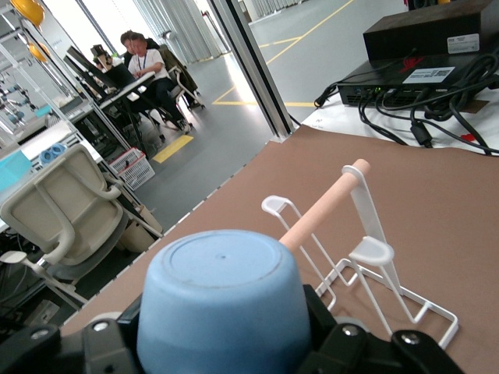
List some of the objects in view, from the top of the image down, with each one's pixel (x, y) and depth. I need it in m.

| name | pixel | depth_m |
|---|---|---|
| black cable | [362, 107] | 0.650 |
| black cable | [461, 119] | 0.401 |
| black cable | [418, 128] | 0.490 |
| white plastic basket | [132, 166] | 3.078 |
| light blue box | [15, 166] | 1.717 |
| beige office chair | [68, 209] | 1.310 |
| white wire cup rack | [373, 259] | 0.187 |

